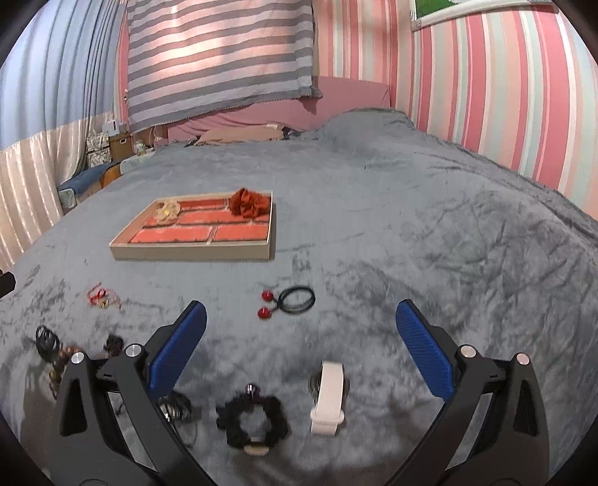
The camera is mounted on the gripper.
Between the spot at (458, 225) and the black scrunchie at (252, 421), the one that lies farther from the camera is the spot at (458, 225).
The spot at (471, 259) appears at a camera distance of 31.7 cm.
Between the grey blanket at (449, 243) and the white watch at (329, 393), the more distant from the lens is the grey blanket.
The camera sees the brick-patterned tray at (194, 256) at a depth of 36.6 cm.
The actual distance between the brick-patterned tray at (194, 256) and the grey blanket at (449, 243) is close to 45.6 cm.
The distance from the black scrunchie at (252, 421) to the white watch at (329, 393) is 8.1 cm.
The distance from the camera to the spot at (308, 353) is 23.7 cm.
